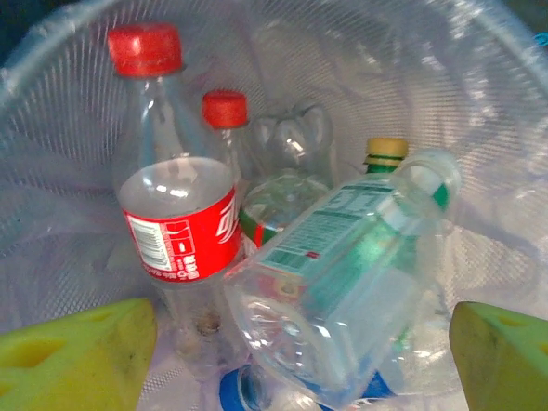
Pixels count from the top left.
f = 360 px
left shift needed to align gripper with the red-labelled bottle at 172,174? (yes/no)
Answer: yes
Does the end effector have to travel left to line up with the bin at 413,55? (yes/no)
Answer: no
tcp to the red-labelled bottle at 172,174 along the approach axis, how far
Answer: 9.4 cm
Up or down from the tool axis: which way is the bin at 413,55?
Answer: up
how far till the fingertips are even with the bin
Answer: 16.5 cm
